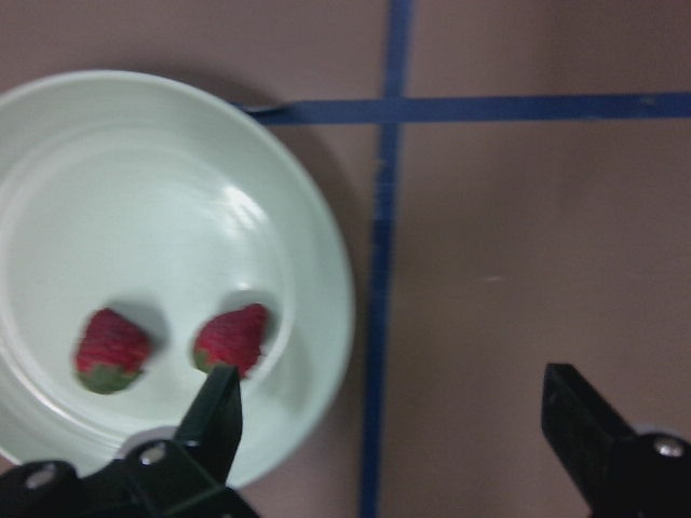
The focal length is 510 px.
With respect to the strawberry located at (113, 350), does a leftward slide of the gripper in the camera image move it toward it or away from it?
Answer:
Toward it.
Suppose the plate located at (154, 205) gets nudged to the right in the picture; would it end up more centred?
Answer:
Yes.
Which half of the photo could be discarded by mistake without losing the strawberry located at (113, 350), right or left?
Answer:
Right.
